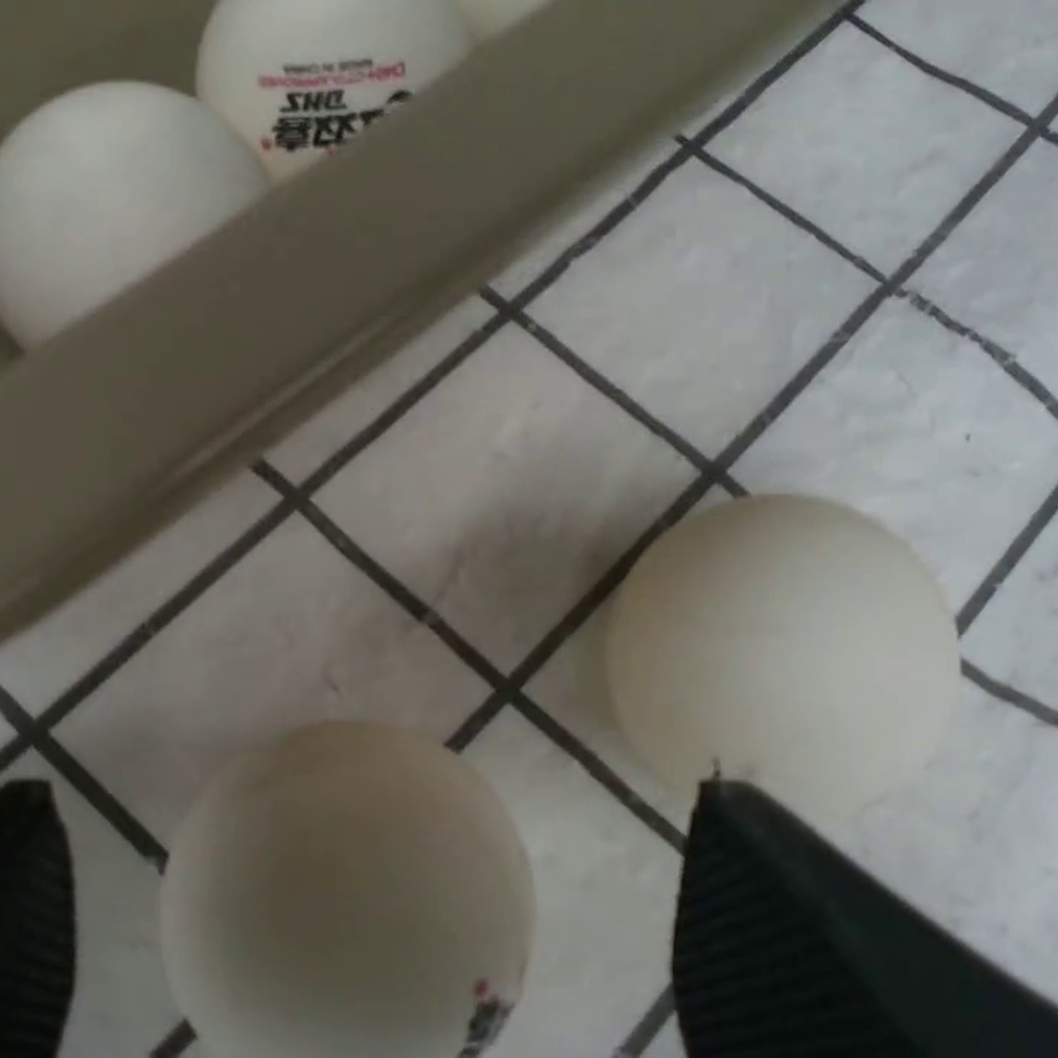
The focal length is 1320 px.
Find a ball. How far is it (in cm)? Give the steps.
Pixel: (348, 886)
Endpoints: (162, 890), (532, 890)
Size in pixels = 532 − 162 = 370 px
Actual size ≈ 3.8 cm
Depth = focal length × actual size ÷ size in pixels = 1320 × 3.8 ÷ 370 = 13.6 cm
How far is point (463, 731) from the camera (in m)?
0.172
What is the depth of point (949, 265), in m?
0.212
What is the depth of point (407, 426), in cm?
18.9
